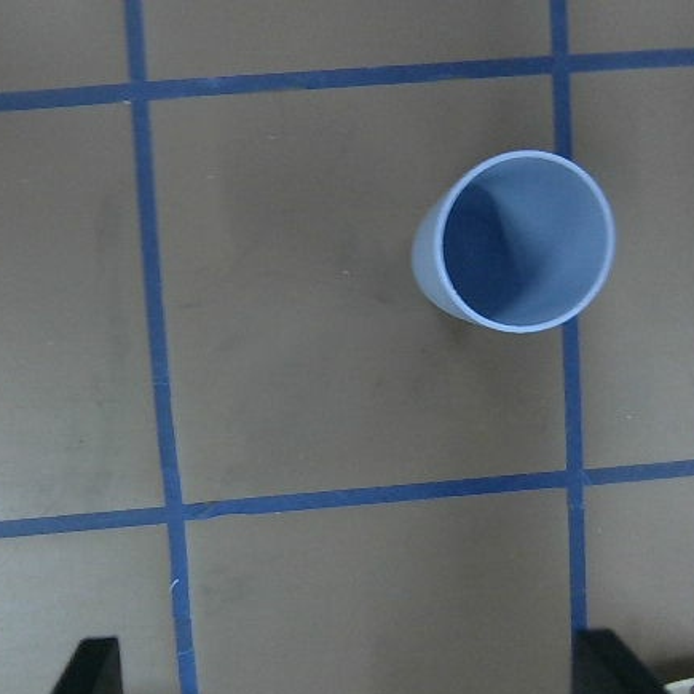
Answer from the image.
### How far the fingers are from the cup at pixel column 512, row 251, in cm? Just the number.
30.1

